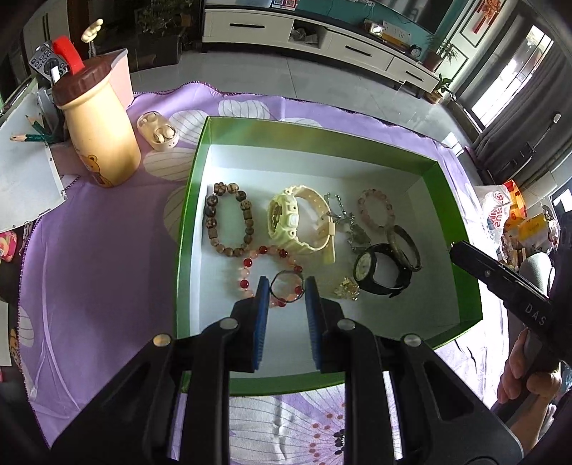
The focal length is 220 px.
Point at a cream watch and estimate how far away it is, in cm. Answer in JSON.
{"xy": [282, 209], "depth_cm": 18.0}
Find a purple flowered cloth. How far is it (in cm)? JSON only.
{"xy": [104, 270], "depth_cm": 15.5}
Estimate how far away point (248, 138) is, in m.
0.193
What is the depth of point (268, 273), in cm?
19.5
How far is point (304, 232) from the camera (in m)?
0.221
